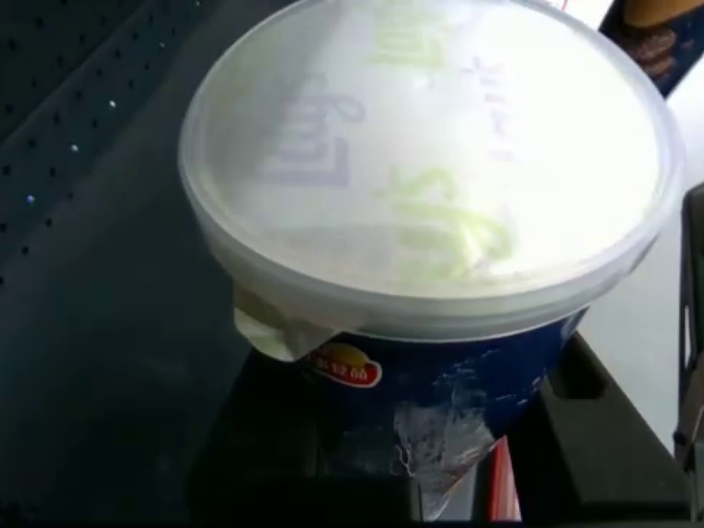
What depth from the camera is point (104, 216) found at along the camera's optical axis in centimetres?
33.0

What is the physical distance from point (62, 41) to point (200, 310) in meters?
0.206

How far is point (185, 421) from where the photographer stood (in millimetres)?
247

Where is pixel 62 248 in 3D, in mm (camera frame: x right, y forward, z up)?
(-182, 313, 9)

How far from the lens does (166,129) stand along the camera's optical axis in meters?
0.383

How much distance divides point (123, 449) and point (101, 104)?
0.844 feet

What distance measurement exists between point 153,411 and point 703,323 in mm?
459

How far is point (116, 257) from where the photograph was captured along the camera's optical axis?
1.013 feet

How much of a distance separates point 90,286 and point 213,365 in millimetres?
97

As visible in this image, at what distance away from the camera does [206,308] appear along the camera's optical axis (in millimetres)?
286

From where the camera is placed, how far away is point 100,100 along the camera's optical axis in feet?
1.208

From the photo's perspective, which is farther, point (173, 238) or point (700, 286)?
point (700, 286)

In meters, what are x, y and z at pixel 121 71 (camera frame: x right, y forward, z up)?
(-0.178, 0.385, 0.148)

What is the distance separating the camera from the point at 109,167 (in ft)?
1.178

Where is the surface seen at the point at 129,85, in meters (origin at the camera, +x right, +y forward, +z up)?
(-0.176, 0.396, 0.141)

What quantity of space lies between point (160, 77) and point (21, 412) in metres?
0.292

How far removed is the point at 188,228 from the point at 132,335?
0.080 metres

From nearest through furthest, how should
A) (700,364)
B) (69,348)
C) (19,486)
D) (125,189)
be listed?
1. (19,486)
2. (69,348)
3. (125,189)
4. (700,364)

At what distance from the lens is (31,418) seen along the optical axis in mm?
248

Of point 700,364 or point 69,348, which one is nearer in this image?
point 69,348

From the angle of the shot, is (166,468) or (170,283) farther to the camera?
(170,283)

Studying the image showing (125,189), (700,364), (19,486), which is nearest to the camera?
(19,486)

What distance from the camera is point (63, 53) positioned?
33.2 cm
